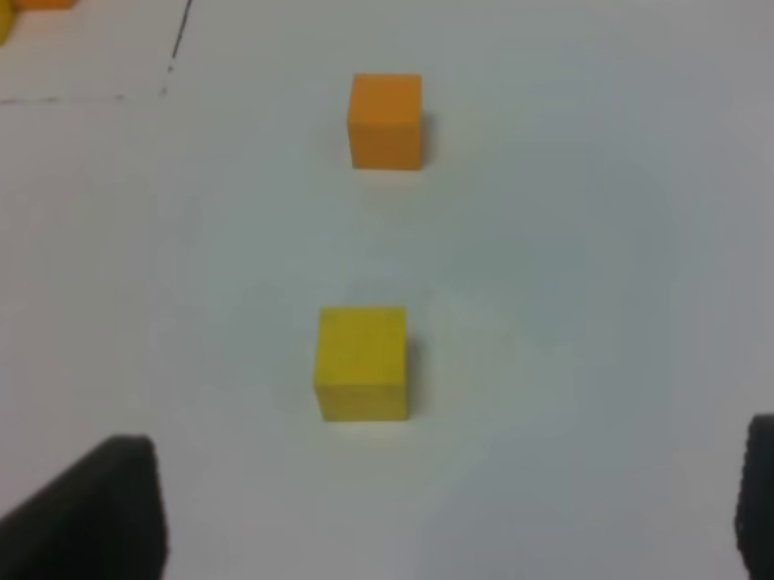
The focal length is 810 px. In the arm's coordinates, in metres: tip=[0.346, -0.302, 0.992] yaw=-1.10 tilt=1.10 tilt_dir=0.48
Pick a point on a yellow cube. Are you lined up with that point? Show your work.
Yellow cube: at (358, 379)
Spot straight below the gripper: below the picture
Gap right in the picture ≈ -0.022 m
Gap up in the picture ≈ 0.131 m
Picture right, in the arm's axes = (cos(yaw), sin(yaw)) = (cos(-1.10), sin(-1.10)) = (0.454, -0.891)
Picture up, in the arm's axes = (-sin(yaw), cos(yaw)) = (0.891, 0.454)
Move = gap right × picture right + gap up × picture up = -0.022 × (0.454, -0.891) + 0.131 × (0.891, 0.454) = (0.107, 0.079) m
Target = tip + move = (0.346, -0.302) + (0.107, 0.079) = (0.453, -0.223) m
Distance to move = √(0.107² + 0.079²) = 0.133 m
Lined up (within 0.02 m)? 0.133 ≥ 0.02, so no
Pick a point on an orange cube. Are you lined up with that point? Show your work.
Orange cube: at (384, 107)
Spot straight below the gripper: below the picture
Gap right in the picture ≈ -0.012 m
Gap up in the picture ≈ 0.291 m
Picture right, in the arm's axes = (cos(yaw), sin(yaw)) = (cos(-1.10), sin(-1.10)) = (0.454, -0.891)
Picture up, in the arm's axes = (-sin(yaw), cos(yaw)) = (0.891, 0.454)
Move = gap right × picture right + gap up × picture up = -0.012 × (0.454, -0.891) + 0.291 × (0.891, 0.454) = (0.254, 0.143) m
Target = tip + move = (0.346, -0.302) + (0.254, 0.143) = (0.600, -0.159) m
Distance to move = √(0.254² + 0.143²) = 0.291 m
Lined up (within 0.02 m)? 0.291 ≥ 0.02, so no
